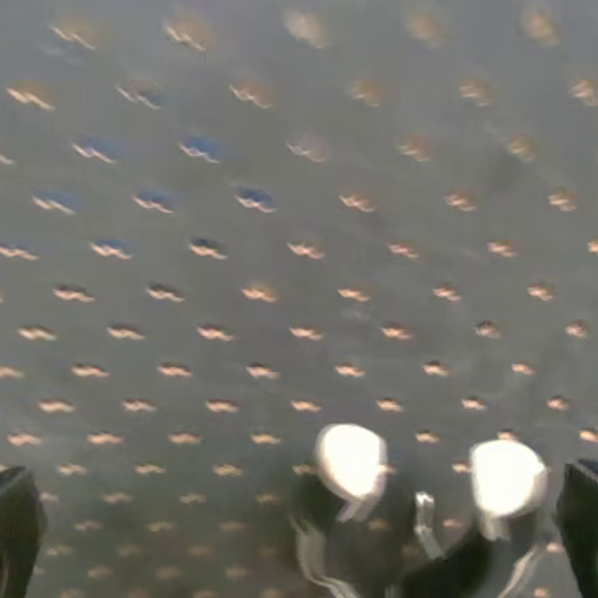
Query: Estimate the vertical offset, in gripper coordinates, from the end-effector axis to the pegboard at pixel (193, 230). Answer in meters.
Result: 0.029 meters up
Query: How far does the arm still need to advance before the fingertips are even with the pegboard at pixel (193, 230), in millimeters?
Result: 61 millimeters
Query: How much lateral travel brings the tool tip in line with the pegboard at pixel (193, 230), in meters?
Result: 0.029 meters to the left
